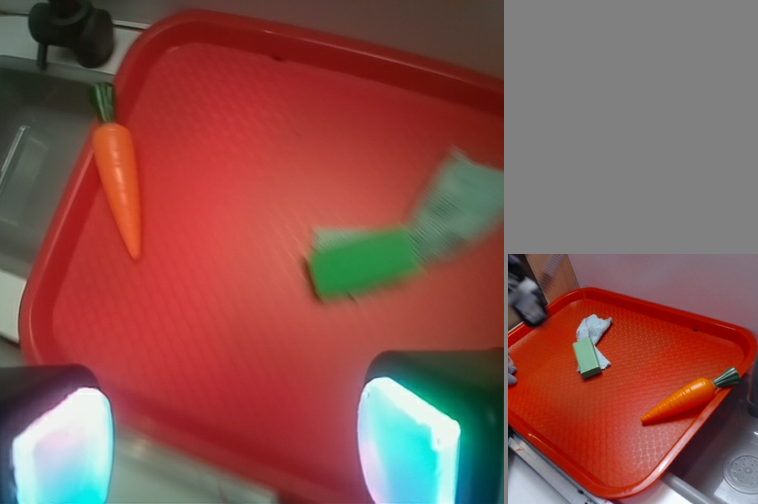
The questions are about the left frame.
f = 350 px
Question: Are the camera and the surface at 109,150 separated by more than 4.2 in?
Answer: yes

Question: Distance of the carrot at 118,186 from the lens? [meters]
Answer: 0.249 m

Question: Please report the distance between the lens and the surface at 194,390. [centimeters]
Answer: 23.7 cm

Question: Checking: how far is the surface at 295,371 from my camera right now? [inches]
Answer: 9.4 in

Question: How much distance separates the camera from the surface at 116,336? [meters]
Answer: 0.244 m

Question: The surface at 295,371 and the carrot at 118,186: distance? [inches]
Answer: 7.2 in

